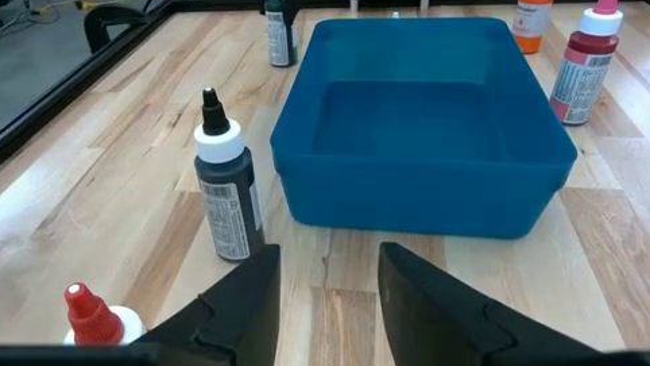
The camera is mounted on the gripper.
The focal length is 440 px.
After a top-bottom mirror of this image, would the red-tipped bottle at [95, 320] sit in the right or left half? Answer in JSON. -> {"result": "left"}
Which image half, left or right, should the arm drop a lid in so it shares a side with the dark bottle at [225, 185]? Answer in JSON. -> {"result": "left"}
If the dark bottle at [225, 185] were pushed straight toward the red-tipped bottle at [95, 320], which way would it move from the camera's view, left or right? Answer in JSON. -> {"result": "left"}
